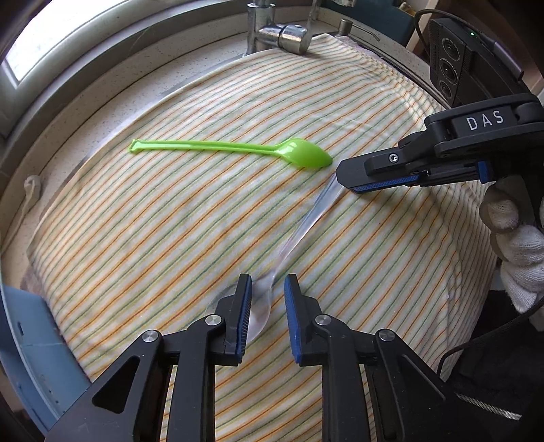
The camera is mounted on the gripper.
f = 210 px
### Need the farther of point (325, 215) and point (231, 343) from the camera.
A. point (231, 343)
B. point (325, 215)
B

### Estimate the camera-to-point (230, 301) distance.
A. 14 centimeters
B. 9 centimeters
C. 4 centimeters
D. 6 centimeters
B

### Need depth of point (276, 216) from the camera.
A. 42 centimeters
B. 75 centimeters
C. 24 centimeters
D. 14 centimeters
D

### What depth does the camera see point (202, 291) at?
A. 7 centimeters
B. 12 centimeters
B

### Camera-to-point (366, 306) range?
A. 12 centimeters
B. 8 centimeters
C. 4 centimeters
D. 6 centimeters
A

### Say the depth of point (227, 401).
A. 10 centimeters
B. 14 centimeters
A

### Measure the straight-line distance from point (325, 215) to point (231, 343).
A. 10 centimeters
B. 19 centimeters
A

